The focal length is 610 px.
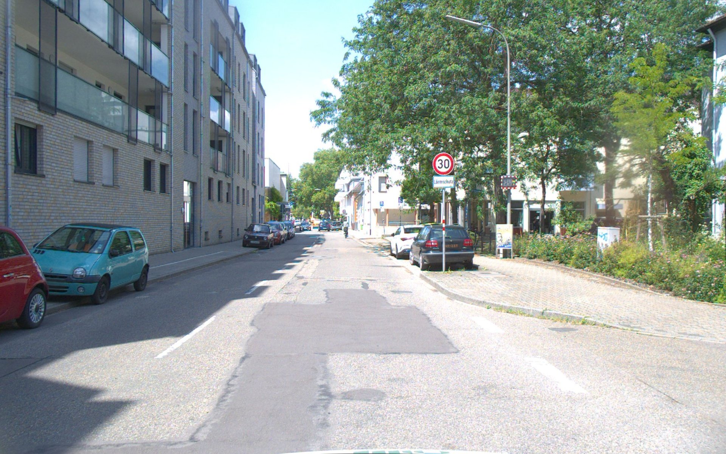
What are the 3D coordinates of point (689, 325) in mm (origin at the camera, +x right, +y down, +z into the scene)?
(4871, 1475, 9285)

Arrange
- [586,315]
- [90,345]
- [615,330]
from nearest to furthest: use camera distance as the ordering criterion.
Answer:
[90,345] → [615,330] → [586,315]

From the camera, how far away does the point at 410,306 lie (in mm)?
11176

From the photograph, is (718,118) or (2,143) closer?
(2,143)

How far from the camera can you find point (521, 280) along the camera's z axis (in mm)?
15027

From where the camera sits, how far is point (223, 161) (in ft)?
129

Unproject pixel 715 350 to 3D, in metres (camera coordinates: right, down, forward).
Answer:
(4.34, 1.51, 7.65)

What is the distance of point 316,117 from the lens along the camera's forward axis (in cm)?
3613

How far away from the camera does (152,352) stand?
7.50 meters

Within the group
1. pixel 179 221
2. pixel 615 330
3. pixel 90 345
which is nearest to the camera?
pixel 90 345

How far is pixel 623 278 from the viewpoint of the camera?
14.9 metres

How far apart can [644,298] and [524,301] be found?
2.44 metres

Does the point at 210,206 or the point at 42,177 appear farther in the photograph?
the point at 210,206

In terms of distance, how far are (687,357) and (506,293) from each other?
588 cm

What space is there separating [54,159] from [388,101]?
55.6 feet

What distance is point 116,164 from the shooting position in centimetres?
2127

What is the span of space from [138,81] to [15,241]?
1548 centimetres

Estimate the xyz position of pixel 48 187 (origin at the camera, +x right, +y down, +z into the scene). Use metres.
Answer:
(-8.50, -0.90, 16.19)

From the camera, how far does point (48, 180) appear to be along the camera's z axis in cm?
1613

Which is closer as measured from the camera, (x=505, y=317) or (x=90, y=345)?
(x=90, y=345)

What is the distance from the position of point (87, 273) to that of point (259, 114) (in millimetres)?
50090

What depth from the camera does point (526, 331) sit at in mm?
8677

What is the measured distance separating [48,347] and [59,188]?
1031 centimetres
